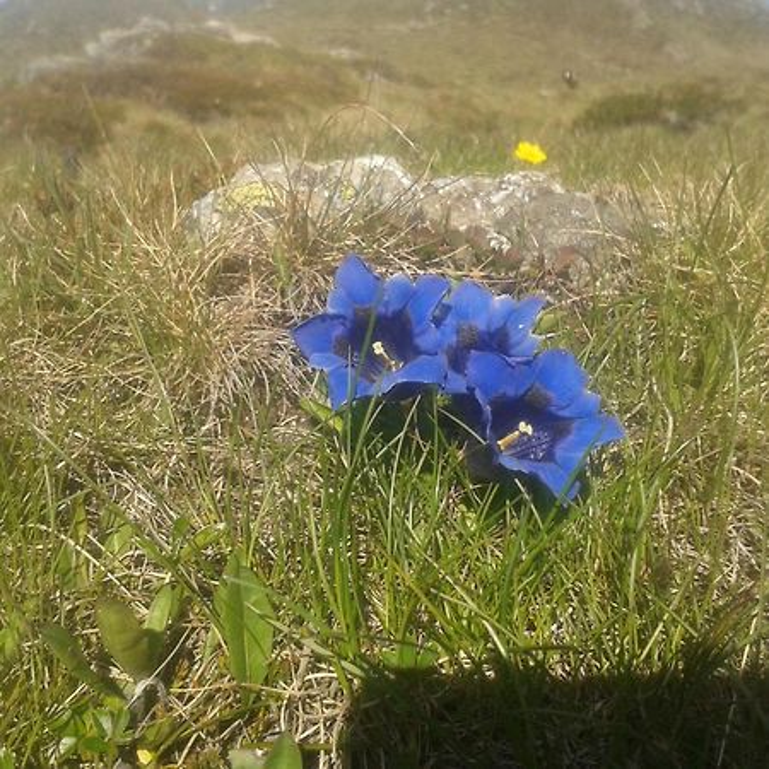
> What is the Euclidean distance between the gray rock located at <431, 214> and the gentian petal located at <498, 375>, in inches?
I get 9.7 inches.
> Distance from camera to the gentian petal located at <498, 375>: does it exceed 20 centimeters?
yep
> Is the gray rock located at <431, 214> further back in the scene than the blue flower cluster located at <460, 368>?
yep
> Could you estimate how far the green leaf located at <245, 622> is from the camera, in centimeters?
The green leaf located at <245, 622> sits about 37.7 centimeters away.
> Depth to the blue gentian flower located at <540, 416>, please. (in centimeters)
42.0 centimeters or so.
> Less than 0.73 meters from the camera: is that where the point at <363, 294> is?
yep
